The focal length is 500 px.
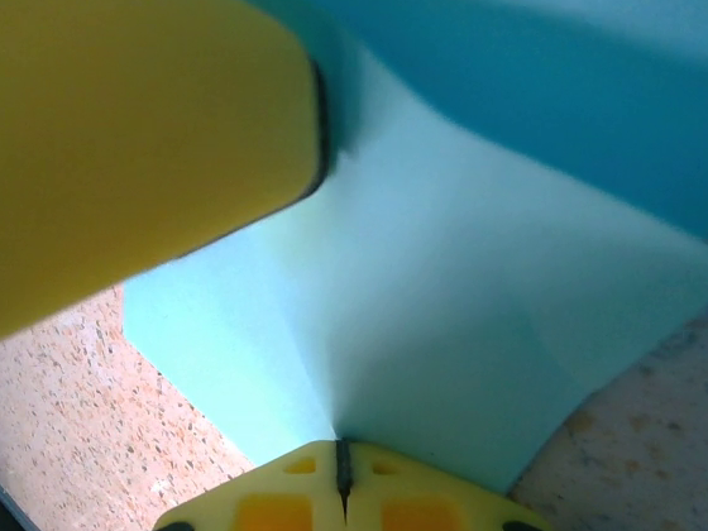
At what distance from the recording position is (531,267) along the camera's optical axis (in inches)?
2.41

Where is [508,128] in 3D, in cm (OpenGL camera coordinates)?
(1.8, 1.6, -5.8)

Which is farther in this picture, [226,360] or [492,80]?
[226,360]

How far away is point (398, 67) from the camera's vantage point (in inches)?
2.52

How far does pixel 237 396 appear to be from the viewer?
108mm

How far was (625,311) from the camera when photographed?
56 mm

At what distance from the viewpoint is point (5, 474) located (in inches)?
11.72

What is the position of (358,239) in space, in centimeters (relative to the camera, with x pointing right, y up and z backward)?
(0.1, 0.4, -7.6)

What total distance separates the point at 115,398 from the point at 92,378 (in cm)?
1.4

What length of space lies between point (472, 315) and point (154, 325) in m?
0.086

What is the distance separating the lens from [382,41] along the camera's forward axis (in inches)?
2.52

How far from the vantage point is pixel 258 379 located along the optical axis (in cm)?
10.1

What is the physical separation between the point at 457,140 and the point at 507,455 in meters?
0.045

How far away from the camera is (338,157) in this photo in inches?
2.89

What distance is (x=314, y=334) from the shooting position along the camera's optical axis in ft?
0.287

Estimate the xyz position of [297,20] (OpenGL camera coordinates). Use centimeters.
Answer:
(-0.8, 3.4, -7.0)

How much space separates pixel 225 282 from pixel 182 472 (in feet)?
0.239

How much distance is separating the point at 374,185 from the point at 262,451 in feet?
0.229

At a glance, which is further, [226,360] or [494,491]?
[226,360]

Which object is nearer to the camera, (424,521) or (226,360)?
(424,521)

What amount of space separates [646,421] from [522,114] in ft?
0.127
